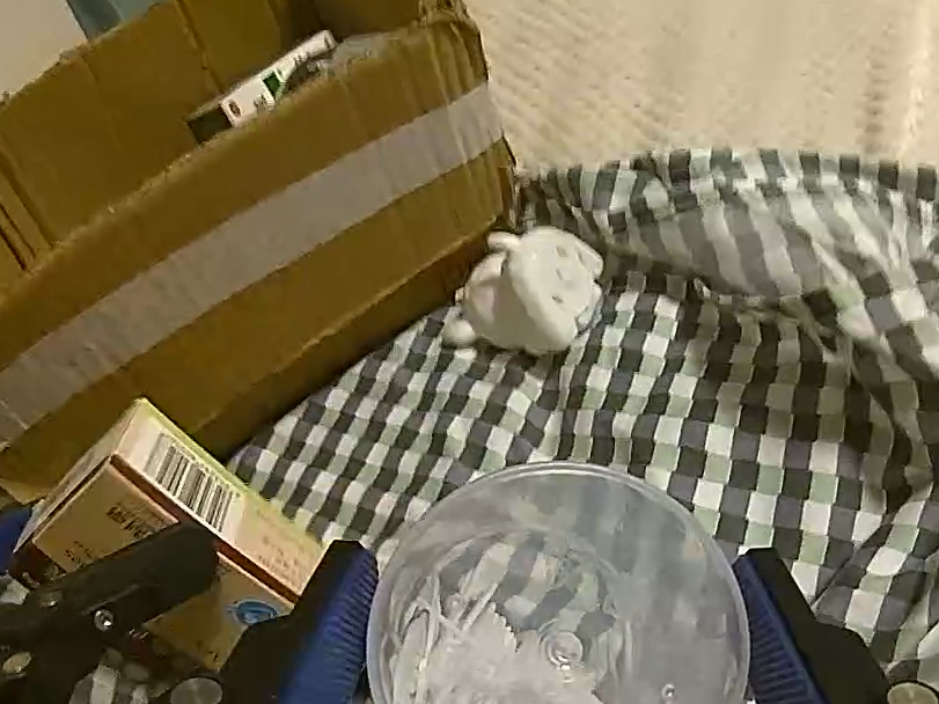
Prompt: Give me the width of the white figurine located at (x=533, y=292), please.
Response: Something like 58 millimeters.

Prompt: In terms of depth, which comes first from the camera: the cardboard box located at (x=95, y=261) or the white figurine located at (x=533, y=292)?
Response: It looks like the cardboard box is nearer.

